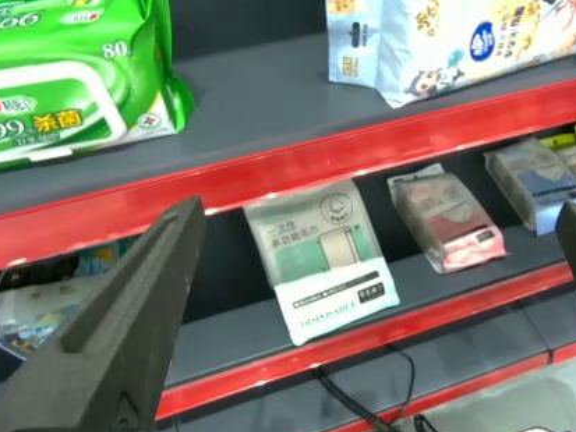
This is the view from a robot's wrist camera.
how far away is the surface at (410, 144) from the camera in this shot
Answer: 0.390 m
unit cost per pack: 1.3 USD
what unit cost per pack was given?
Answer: 1.3 USD per pack
Estimate depth: the surface at (382, 10).
Answer: 0.352 m
Estimate depth: the surface at (92, 273).
Answer: 0.590 m
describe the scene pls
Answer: A gripper camera looks at dark store-style shelves with red edges, holding packaged wipes and disposable towels, with a black cable below.
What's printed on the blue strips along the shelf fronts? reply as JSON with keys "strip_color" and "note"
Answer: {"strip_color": "red", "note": "The shelf-front strips are red, not blue, and no printing is visible on them."}
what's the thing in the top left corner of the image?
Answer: It's a bright green pack of wipes with a white flip-lid area and Chinese text.
If I'm looking through this camera, how far away is the small packets seen at (321, 258)?
Answer: 0.709 m
